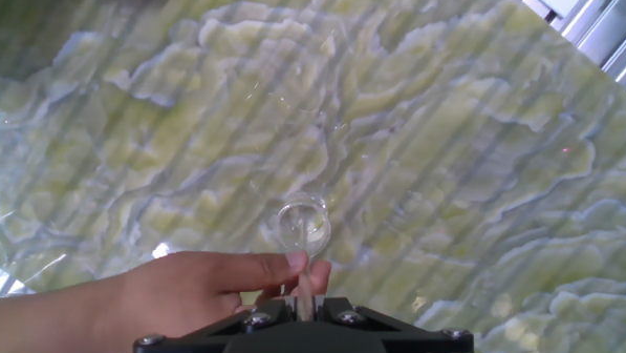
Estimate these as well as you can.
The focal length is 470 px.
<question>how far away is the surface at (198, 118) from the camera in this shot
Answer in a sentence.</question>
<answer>I'd say 52.8 centimetres.</answer>
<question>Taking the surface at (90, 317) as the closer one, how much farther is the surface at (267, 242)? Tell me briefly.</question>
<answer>Roughly 29.7 centimetres farther from the camera.</answer>
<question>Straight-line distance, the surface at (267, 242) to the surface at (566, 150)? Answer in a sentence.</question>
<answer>I get 35.2 centimetres.</answer>
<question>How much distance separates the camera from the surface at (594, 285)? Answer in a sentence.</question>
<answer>It's about 56.0 centimetres away.</answer>
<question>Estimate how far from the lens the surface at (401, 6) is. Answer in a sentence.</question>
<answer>Its depth is about 50.1 centimetres.</answer>
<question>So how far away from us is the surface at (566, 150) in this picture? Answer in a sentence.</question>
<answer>It's about 52.8 centimetres away.</answer>
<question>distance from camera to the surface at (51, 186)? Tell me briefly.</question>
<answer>Roughly 54.6 centimetres from the viewpoint.</answer>
